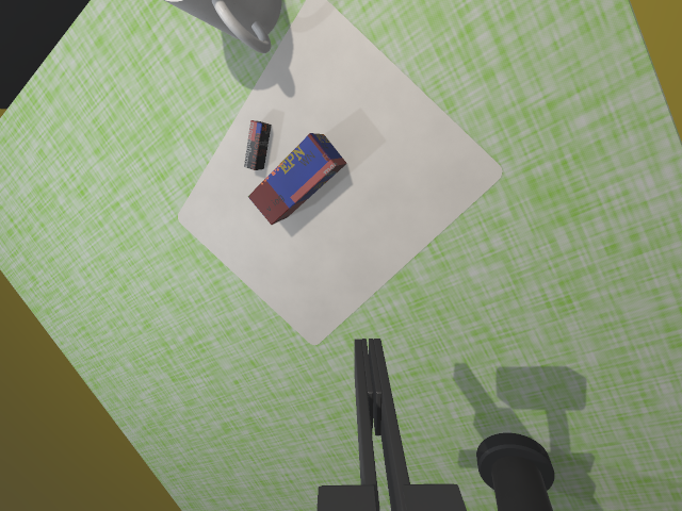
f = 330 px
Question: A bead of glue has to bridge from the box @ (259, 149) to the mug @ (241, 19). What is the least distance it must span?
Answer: 0.069 metres

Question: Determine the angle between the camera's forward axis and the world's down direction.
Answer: 24°

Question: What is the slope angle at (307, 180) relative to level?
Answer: 1°

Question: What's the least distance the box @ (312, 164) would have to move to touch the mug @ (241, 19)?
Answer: 0.085 metres

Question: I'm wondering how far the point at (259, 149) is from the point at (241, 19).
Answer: 0.122 metres

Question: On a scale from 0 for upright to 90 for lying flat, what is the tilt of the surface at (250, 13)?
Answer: 0°

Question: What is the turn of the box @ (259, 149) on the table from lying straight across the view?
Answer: 75°

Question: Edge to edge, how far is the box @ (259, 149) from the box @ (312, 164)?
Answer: 0.021 metres

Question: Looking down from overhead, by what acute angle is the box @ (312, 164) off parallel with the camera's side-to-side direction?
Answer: 41°

